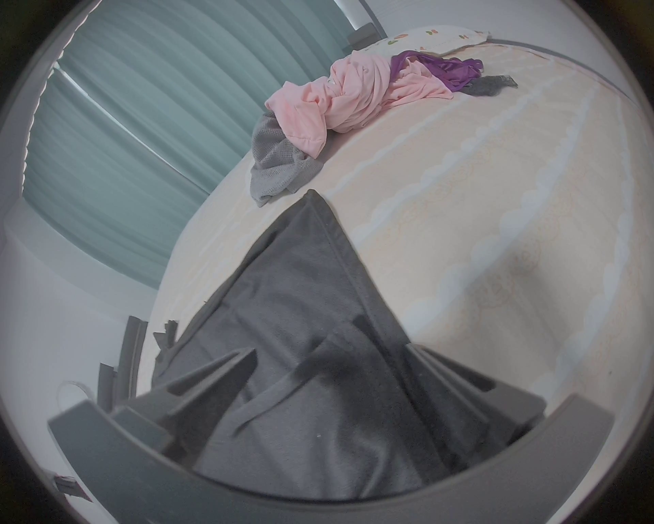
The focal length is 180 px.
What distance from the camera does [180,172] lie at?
1058 mm

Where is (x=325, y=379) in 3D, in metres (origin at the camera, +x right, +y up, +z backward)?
(-0.001, -0.072, -0.097)

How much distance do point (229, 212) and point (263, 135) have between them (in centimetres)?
25.5

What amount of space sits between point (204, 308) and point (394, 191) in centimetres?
28.7

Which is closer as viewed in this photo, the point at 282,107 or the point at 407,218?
the point at 407,218

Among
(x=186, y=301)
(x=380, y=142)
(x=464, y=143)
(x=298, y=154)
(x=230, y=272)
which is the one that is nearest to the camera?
(x=464, y=143)

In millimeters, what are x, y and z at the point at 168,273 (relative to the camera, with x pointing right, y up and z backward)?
(-800, -56, -707)

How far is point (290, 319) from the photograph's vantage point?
0.447ft

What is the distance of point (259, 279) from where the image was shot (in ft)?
0.580

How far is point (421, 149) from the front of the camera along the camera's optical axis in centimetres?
14.5

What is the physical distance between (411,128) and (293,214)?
0.582 ft

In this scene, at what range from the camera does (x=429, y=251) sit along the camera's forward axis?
104mm

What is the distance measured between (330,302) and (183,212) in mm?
1821

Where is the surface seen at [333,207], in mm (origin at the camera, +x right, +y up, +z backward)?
(7, 56, -176)

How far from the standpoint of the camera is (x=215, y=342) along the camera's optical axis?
0.186 m

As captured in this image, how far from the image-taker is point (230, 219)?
37.3cm

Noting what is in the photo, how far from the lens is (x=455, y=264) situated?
91mm

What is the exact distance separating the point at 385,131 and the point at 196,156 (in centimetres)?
148.6

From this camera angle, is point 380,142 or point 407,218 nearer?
point 407,218

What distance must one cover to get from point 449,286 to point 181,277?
637mm

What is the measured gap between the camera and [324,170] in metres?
0.225

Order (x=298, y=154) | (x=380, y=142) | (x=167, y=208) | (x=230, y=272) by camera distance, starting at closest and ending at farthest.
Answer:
(x=380, y=142) → (x=298, y=154) → (x=230, y=272) → (x=167, y=208)
